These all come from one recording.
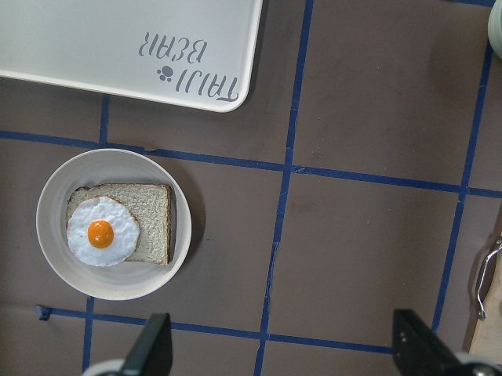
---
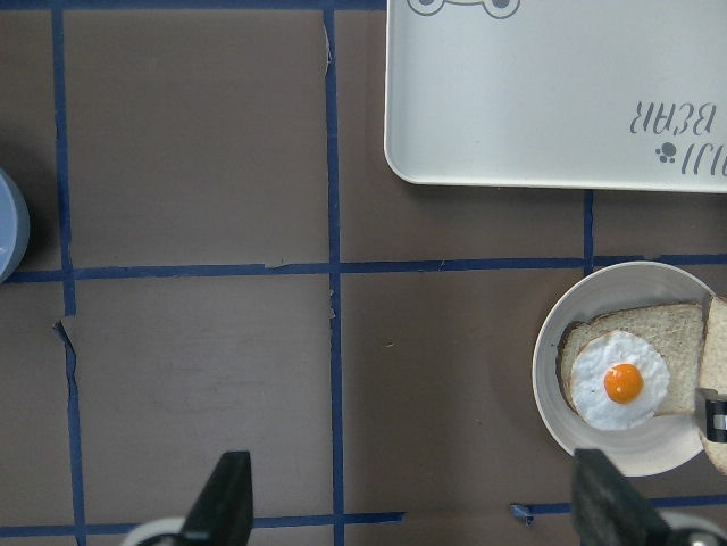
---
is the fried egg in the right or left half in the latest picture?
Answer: Right
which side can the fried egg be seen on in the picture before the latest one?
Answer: Left
